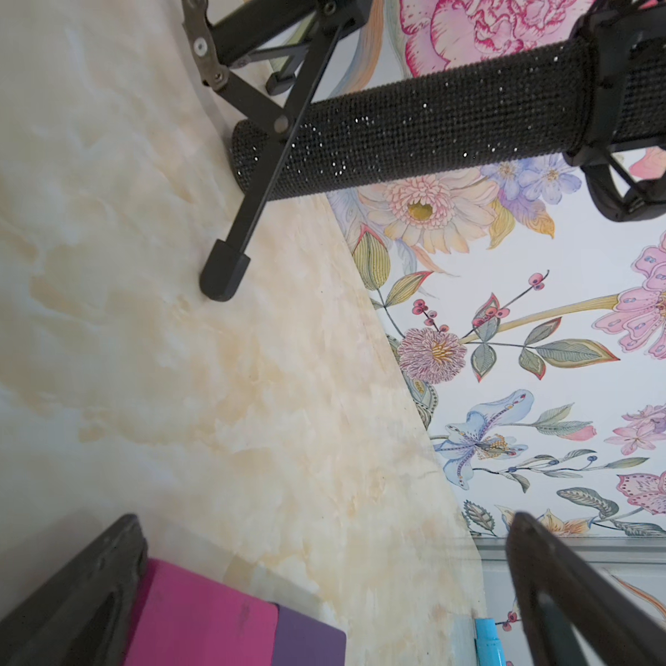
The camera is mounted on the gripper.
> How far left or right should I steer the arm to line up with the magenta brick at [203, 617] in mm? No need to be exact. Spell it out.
thirty-five millimetres to the left
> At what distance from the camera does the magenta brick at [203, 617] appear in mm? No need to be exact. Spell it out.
one hundred four millimetres
